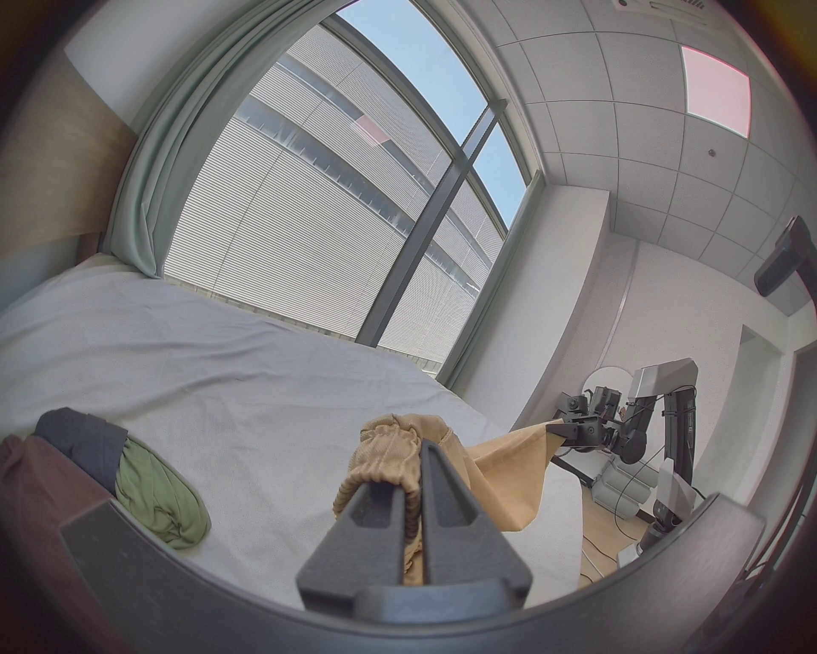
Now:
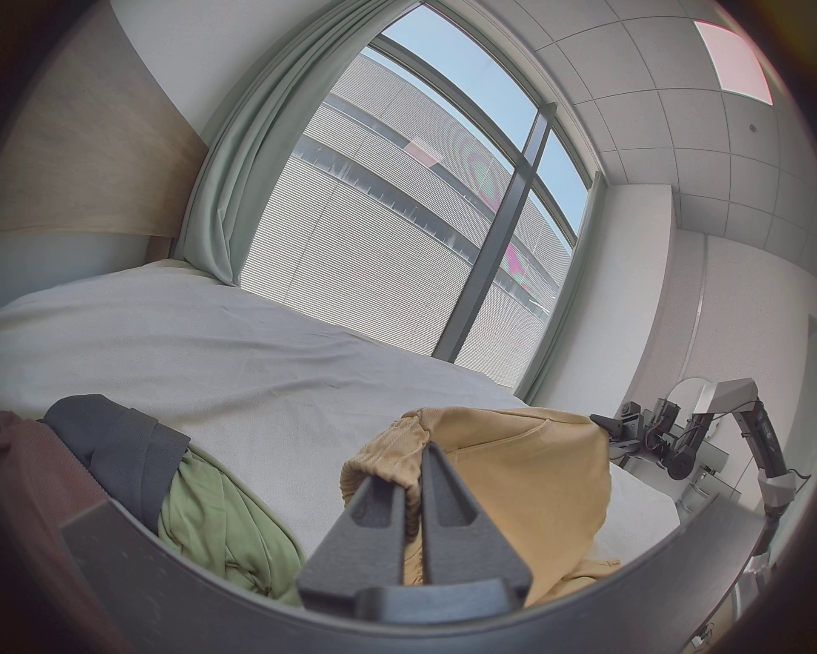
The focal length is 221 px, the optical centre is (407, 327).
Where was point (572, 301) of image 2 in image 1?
[498, 289]
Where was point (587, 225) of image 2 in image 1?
[520, 219]
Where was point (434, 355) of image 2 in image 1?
[360, 333]
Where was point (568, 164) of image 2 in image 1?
[510, 159]
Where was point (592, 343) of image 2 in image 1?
[513, 330]
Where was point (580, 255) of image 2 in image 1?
[509, 246]
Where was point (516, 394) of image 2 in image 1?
[442, 369]
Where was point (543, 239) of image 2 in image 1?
[473, 230]
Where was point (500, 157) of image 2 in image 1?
[440, 147]
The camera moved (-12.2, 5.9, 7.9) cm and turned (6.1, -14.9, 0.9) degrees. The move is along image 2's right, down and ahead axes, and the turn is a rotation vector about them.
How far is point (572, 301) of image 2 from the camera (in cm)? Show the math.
Match in image 1: (498, 289)
Lens distortion: too large to triangulate
Depth ≈ 182.2 cm
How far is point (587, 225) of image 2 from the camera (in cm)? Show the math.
Match in image 1: (520, 219)
Lens distortion: too large to triangulate
Depth ≈ 174.5 cm
